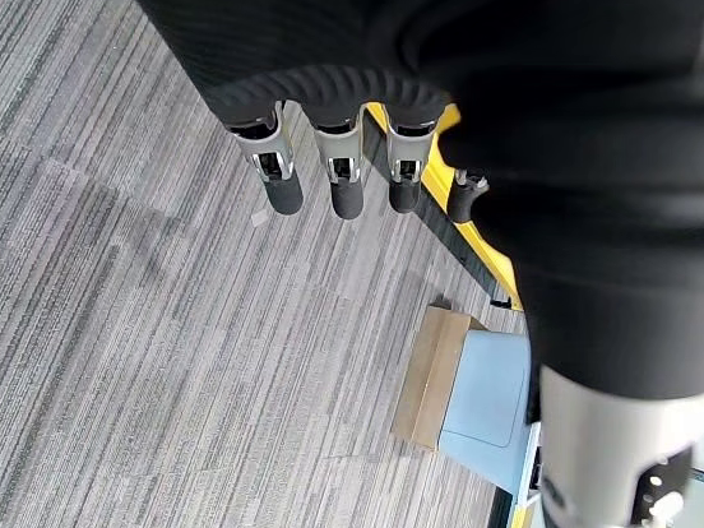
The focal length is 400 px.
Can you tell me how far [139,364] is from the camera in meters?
0.540

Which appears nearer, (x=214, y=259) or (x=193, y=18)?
(x=193, y=18)

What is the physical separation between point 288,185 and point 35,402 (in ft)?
1.582

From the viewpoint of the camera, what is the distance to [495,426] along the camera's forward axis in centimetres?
90.3

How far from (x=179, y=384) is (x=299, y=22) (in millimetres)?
610

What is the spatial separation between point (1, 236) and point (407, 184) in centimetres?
45.8

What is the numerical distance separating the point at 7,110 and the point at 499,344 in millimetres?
971

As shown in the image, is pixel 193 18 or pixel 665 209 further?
pixel 193 18

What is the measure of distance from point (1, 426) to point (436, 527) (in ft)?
4.034

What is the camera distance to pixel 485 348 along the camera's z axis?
0.993 meters

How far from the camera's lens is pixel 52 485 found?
0.478 m

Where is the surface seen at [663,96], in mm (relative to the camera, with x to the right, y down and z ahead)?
(34, -18, 44)

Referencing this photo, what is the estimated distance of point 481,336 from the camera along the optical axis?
101.0 cm

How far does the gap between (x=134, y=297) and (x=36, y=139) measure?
0.200 metres

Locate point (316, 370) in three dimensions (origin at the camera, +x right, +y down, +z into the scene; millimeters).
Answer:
(-70, 216, 795)

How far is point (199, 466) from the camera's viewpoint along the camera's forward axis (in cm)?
62.5

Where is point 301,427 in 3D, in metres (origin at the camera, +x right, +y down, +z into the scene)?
(-0.100, 0.328, 0.781)

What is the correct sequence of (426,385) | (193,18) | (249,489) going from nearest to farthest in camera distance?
(193,18), (249,489), (426,385)

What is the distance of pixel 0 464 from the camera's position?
17.28 inches

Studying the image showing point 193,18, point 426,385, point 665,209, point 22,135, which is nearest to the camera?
point 665,209

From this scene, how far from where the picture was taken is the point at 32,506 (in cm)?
46.4

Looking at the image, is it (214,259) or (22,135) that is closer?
(22,135)

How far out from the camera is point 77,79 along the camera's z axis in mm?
469
